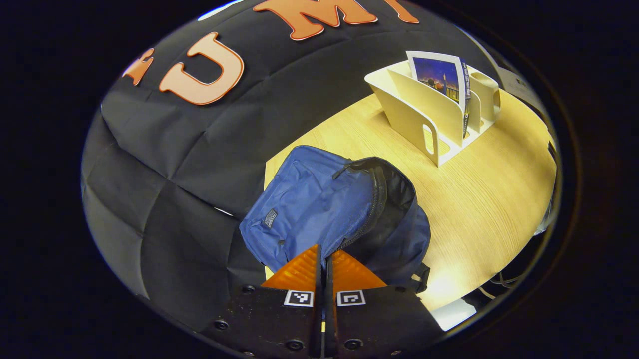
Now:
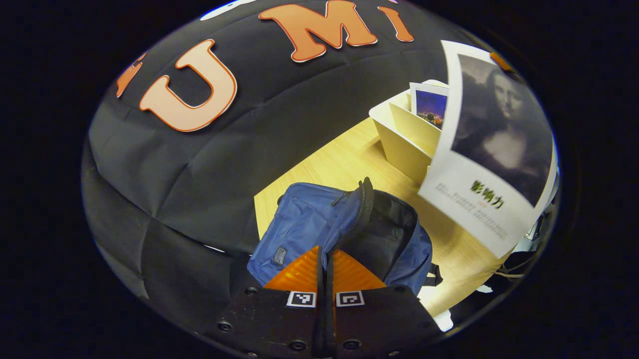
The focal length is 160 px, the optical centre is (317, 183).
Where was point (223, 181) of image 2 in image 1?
[236, 147]
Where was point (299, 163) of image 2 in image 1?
[309, 131]
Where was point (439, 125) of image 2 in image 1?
[441, 90]
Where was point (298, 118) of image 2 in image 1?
[305, 88]
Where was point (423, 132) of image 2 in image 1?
[426, 98]
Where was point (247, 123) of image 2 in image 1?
[256, 94]
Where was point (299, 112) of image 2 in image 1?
[305, 82]
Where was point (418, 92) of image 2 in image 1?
[415, 59]
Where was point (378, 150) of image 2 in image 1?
[383, 117]
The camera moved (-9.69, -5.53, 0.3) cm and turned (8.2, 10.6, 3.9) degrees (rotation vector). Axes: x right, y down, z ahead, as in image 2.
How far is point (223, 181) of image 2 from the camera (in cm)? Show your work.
Match in image 1: (236, 147)
Lens distortion: too large to triangulate
Depth by eye ≈ 54.6 cm
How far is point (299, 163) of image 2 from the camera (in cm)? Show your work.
Match in image 1: (309, 131)
Lens distortion: too large to triangulate
Depth by eye ≈ 66.0 cm
